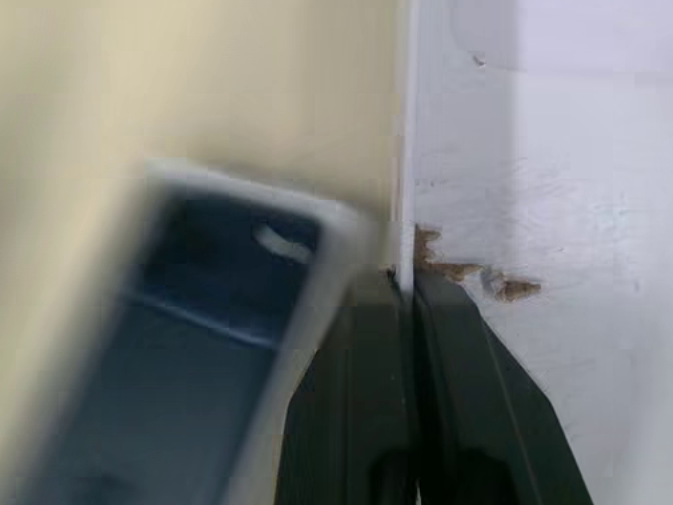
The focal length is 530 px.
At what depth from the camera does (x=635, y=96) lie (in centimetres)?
12.1

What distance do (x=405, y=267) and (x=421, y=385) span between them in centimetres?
2.3

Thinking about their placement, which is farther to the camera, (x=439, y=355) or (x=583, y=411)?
(x=583, y=411)

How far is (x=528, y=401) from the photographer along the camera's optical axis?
64mm

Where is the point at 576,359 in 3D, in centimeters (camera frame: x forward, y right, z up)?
(10.6, 4.9, -2.2)

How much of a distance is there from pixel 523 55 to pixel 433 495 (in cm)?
10.0

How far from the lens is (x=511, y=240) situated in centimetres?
11.0

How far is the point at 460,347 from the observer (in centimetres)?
6.9

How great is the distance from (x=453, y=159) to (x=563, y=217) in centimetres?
2.7

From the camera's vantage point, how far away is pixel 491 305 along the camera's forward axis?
10.7 centimetres

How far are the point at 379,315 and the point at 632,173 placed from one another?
7.7cm

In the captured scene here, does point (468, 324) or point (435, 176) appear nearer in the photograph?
point (468, 324)

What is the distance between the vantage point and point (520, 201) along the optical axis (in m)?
0.112

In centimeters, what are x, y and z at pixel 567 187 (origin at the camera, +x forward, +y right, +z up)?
(11.4, 5.1, 1.4)

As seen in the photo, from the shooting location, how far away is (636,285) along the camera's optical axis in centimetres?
10.9

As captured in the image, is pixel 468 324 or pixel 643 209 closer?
pixel 468 324

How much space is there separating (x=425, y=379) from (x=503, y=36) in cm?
9.1

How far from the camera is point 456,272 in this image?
107mm

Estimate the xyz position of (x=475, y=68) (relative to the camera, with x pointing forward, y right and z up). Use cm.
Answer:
(12.0, 3.2, 4.3)

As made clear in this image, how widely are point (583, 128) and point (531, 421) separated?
8.1 centimetres

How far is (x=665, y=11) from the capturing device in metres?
0.129
